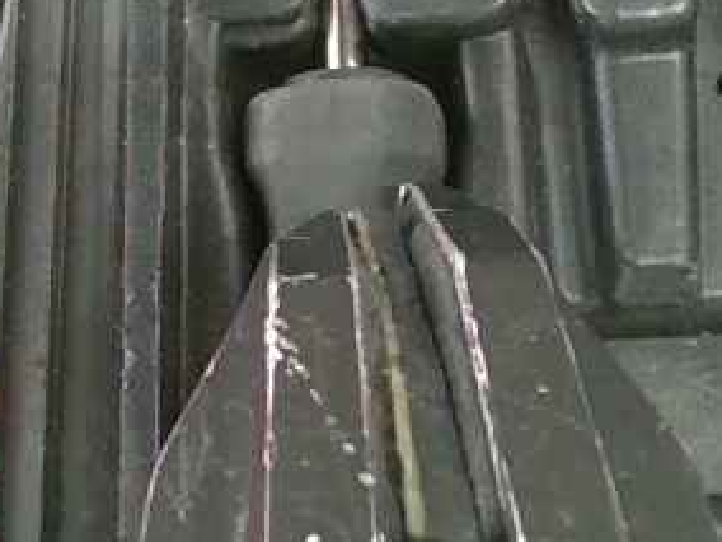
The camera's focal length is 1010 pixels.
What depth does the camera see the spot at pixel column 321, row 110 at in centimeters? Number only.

10.1

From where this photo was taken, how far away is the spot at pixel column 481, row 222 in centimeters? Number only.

8.8

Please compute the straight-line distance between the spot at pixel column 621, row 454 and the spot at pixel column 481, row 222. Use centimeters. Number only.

2.9

